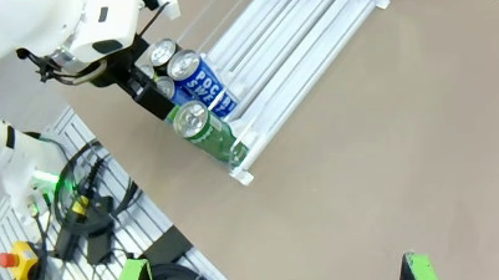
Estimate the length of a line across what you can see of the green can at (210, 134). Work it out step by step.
Physical span ≈ 4.7 cm
Opposite edges: (200, 148), (221, 120)
Span in pixels = √((221 - 200)² + (148 - 120)²) = 35 px
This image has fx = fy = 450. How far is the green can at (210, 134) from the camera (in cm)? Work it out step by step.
Depth = focal length · physical span / span in pixels = 450 · 4.7 / 35 = 60.4 cm
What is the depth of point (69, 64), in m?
0.467
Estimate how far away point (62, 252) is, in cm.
90.9
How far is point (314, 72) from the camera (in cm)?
71.2
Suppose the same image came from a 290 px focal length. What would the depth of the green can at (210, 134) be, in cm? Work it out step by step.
Depth = focal length · physical span / span in pixels = 290 · 4.7 / 35 = 38.9 cm
